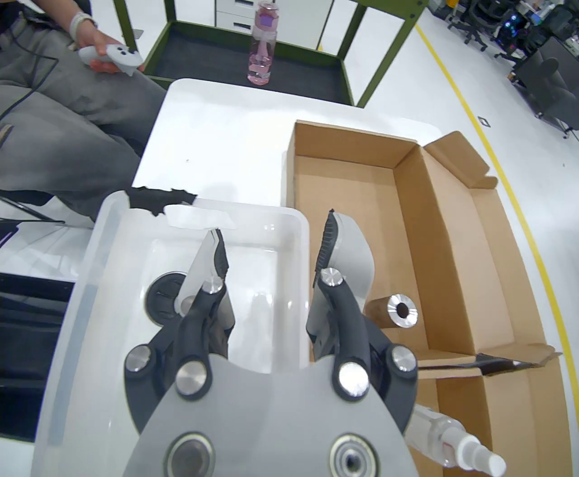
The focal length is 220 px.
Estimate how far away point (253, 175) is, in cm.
35.7
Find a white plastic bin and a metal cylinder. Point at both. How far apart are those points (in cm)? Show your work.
White plastic bin: at (87, 432), depth ~ 19.9 cm
Metal cylinder: at (395, 310), depth ~ 25.0 cm
Gap across the image ~ 35.7 cm
Depth gap = 25.0 - 19.9 = 5.1 cm
Total distance = sqrt(gap across the image**2 + depth gap**2) = sqrt(35.7**2 + 5.1**2) = 36.1 cm
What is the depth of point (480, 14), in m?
2.506
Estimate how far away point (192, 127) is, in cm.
37.5
